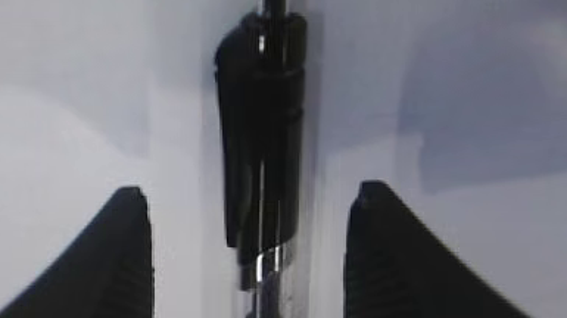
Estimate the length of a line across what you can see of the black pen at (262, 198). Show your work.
Actual size ≈ 1.4 cm
Edges: (224, 198), (299, 198)
Size in the image = 299 − 224 = 75 px
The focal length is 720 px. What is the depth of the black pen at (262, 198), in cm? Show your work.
Depth = focal length × actual size / size in the image = 720 × 1.4 / 75 = 13.4 cm
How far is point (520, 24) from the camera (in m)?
0.121
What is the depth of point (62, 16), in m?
0.134
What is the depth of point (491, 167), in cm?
13.2
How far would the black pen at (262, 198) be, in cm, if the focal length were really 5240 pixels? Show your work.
Depth = focal length × actual size / size in the image = 5240 × 1.4 / 75 = 97.8 cm
